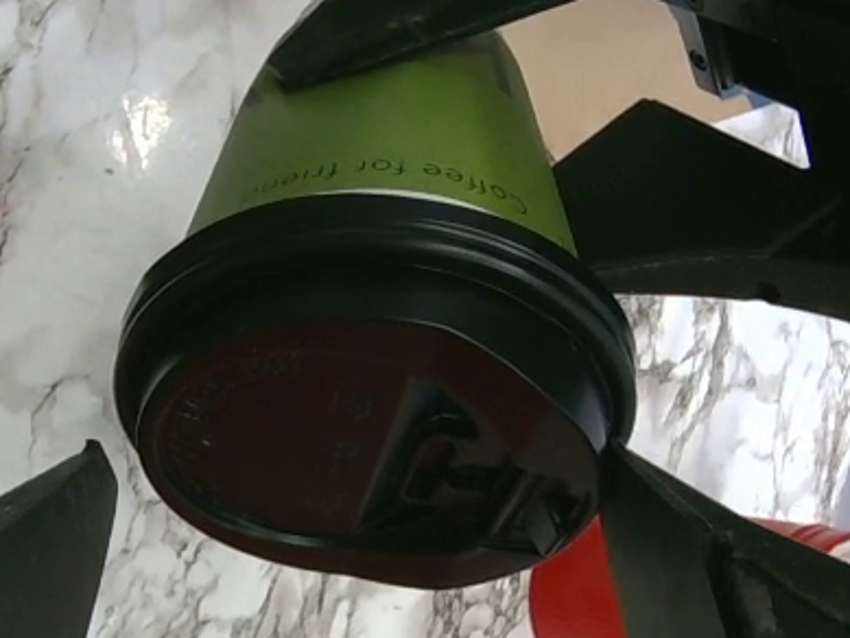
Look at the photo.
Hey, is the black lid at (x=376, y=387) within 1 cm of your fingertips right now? no
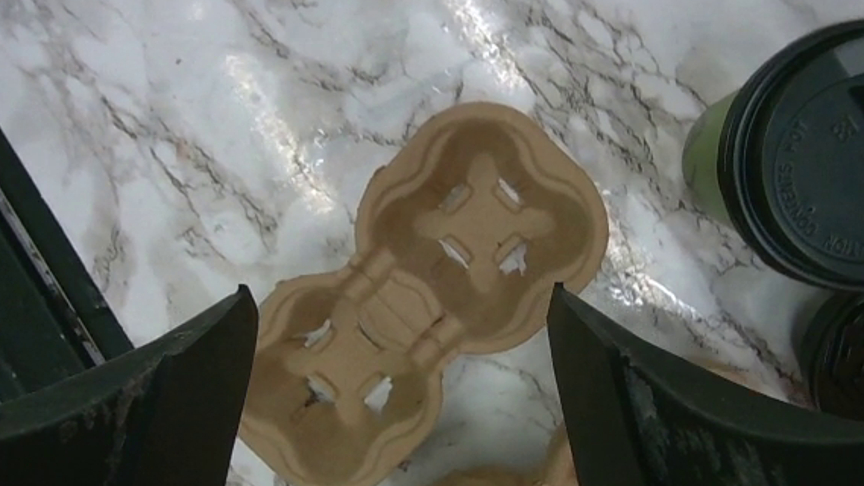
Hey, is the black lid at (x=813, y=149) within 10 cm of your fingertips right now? no
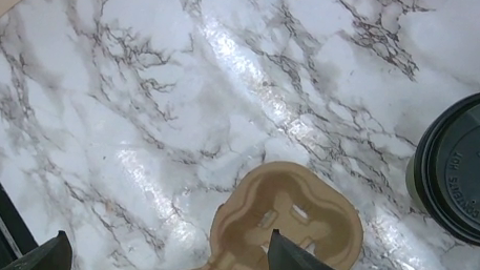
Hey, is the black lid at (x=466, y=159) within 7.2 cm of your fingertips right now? no
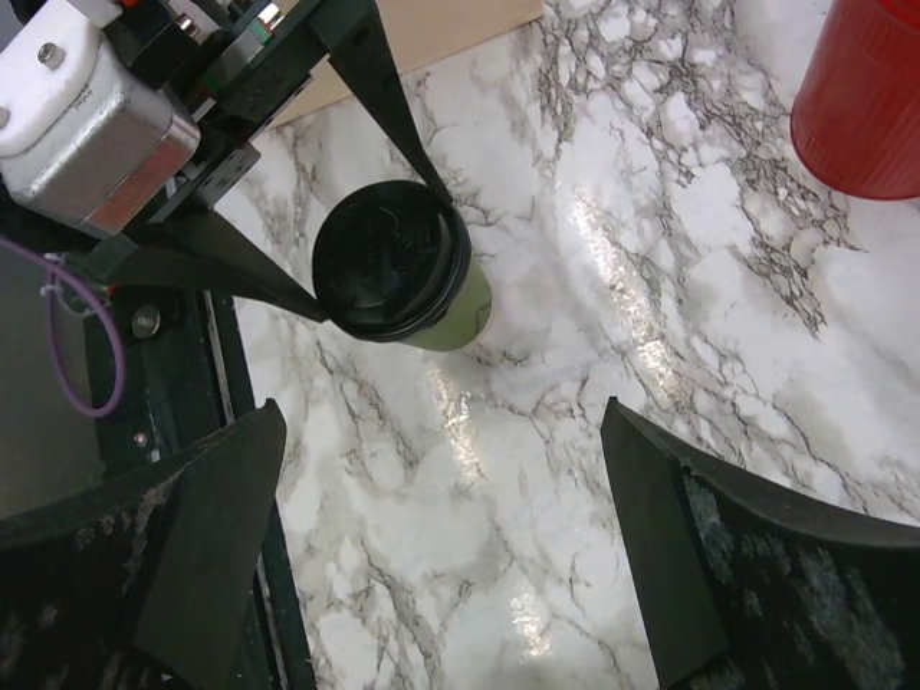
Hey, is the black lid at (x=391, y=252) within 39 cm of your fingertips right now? yes
